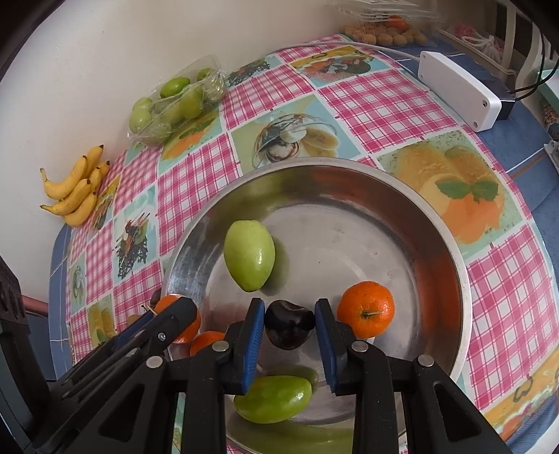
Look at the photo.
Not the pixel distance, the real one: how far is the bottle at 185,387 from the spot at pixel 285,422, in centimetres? I can't answer that: there isn't a bottle in the photo.
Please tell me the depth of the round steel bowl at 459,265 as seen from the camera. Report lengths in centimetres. Approx. 10.1 cm
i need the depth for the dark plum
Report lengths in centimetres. Approx. 10.5 cm
